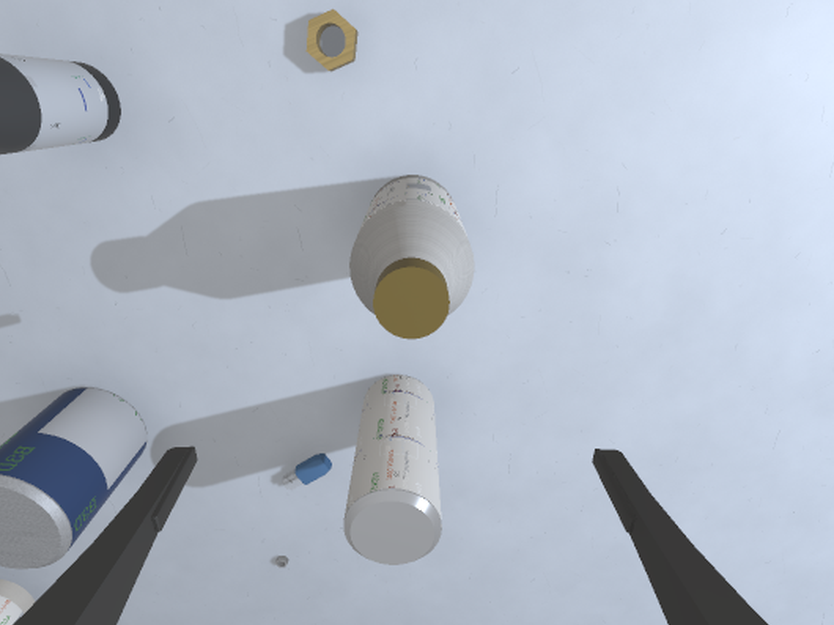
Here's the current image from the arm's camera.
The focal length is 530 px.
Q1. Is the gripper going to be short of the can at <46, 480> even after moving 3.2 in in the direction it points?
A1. Yes

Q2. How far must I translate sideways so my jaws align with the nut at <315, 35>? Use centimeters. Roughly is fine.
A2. 4 cm left

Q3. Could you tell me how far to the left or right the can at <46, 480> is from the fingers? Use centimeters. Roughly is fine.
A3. 21 cm left

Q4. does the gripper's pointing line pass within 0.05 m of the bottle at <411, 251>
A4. Yes

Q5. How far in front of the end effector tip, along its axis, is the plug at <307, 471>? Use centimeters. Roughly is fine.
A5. Approx. 22 cm

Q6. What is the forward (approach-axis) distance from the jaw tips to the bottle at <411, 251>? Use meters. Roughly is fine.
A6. Approx. 0.11 m

